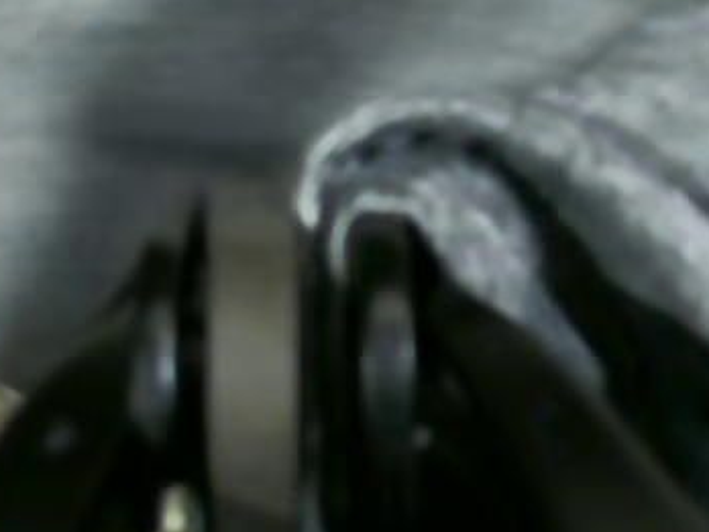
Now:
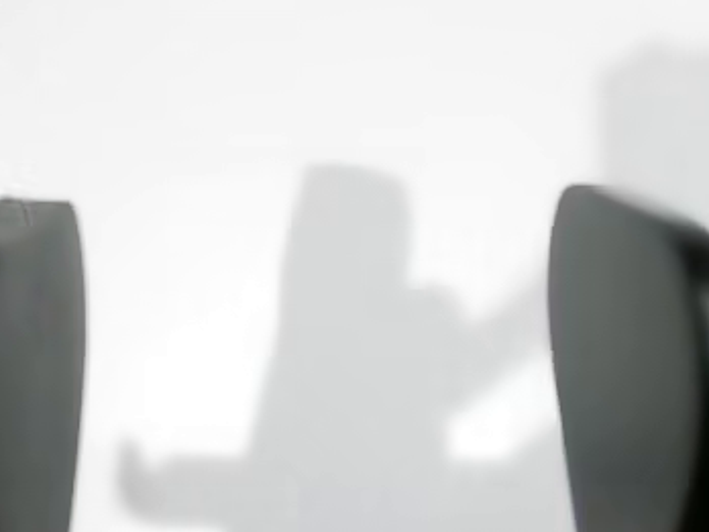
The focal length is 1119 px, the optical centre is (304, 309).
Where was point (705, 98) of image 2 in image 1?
out of view
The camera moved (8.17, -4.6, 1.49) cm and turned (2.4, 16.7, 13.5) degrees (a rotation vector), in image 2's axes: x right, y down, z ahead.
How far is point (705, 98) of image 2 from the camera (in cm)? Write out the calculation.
Match in image 1: out of view, so can't triangulate
Depth ≈ 21.4 cm
